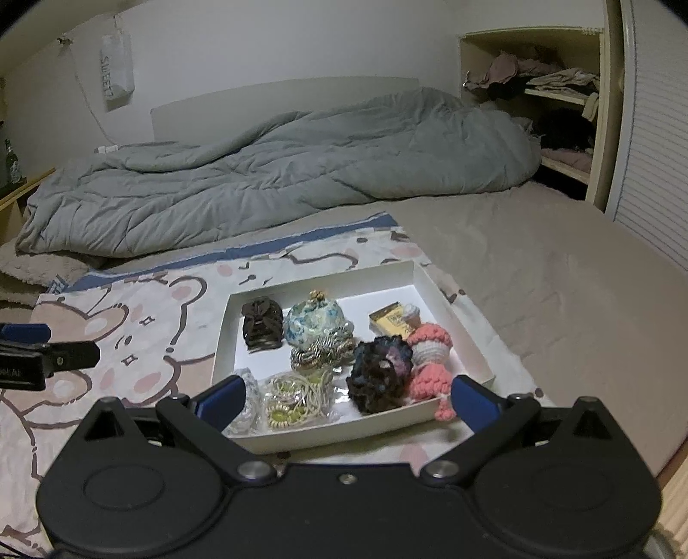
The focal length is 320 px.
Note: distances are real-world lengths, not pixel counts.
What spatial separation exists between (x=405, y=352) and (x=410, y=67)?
1.358m

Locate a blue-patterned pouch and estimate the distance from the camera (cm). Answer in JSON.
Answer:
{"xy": [316, 320], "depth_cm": 44.8}

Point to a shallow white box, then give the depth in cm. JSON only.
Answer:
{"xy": [452, 318], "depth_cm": 41.1}

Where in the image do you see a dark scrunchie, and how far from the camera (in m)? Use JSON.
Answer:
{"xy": [381, 372], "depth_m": 0.333}

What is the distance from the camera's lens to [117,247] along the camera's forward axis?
0.702m

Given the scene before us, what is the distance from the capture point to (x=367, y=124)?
1.016 m

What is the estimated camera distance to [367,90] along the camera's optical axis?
45.02 inches

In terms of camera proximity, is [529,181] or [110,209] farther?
[529,181]

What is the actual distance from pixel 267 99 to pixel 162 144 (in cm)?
45.6

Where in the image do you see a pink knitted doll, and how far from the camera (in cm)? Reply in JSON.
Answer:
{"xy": [430, 361], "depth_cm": 34.7}

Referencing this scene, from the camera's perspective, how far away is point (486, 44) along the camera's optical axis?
3.353ft

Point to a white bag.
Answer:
[115, 73]

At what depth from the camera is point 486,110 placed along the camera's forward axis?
982 millimetres

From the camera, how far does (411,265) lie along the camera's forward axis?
525 millimetres

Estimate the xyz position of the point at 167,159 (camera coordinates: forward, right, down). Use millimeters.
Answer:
(913, -648, -492)

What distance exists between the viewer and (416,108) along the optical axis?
1.043m

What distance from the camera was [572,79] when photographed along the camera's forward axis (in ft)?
2.283

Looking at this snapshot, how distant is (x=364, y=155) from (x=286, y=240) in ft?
1.275

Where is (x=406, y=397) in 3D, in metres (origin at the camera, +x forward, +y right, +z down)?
(0.335, 0.061, 0.108)

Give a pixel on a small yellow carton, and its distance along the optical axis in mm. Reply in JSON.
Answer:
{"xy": [389, 323], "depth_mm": 429}

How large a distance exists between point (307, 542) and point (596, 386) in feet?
1.542

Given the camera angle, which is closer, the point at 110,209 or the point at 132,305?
the point at 132,305

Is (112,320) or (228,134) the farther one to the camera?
(228,134)
